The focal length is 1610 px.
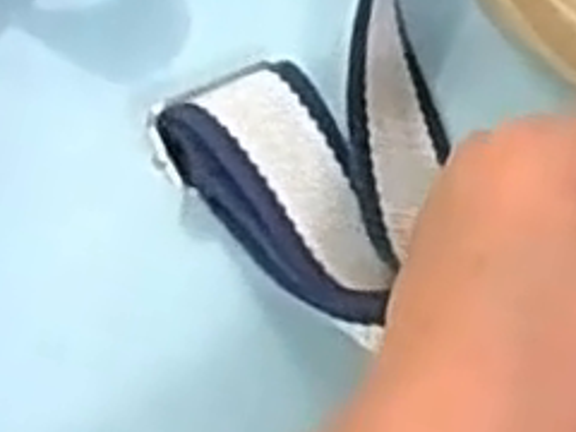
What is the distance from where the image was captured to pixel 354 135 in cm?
38.8

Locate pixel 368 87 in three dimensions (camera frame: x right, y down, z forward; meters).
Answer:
(0.020, -0.032, 0.394)

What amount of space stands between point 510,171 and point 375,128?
84 mm

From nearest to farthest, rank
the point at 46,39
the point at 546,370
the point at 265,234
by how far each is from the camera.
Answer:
the point at 546,370 < the point at 265,234 < the point at 46,39

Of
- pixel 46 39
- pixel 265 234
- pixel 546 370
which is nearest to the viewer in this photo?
pixel 546 370

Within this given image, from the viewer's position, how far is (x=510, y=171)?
1.023 feet

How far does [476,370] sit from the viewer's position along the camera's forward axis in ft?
0.993

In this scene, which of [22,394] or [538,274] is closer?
[538,274]

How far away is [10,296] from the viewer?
1.313 feet

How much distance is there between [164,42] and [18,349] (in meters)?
0.092

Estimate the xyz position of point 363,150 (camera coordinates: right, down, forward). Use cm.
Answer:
(1.8, -1.6, 38.7)

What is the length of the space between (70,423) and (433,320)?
11.4cm

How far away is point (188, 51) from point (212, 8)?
1.4cm

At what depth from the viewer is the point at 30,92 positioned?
1.387 ft

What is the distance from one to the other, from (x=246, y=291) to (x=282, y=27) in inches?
3.00

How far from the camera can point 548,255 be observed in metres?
0.304

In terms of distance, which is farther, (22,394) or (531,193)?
(22,394)

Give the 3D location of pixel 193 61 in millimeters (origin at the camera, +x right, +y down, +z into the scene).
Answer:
(-25, -41, 426)

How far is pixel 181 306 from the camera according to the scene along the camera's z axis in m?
0.396

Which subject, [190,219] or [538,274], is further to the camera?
[190,219]

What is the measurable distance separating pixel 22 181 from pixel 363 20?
3.77 inches

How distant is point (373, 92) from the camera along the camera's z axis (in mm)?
396

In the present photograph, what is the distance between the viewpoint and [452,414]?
303 mm
